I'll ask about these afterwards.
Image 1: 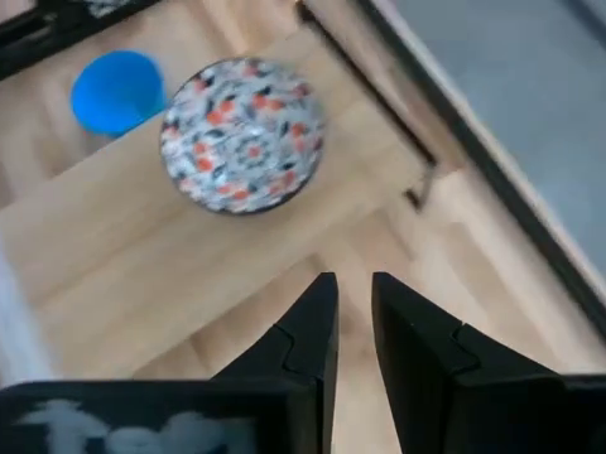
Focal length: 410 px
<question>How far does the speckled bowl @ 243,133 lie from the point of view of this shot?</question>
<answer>about 35 cm</answer>
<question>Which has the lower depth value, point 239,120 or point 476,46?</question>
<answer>point 239,120</answer>
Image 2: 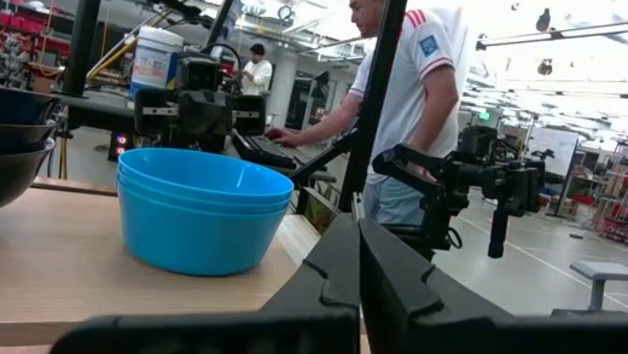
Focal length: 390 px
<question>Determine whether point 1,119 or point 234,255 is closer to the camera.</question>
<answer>point 1,119</answer>
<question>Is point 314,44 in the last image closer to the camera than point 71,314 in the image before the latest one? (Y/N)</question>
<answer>N</answer>
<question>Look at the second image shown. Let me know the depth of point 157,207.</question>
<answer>about 25 cm</answer>
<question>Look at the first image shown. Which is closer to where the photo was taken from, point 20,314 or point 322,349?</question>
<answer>point 322,349</answer>
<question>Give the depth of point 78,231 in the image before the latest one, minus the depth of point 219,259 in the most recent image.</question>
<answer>11 cm</answer>
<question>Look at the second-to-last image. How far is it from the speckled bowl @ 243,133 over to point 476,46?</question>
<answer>about 153 cm</answer>
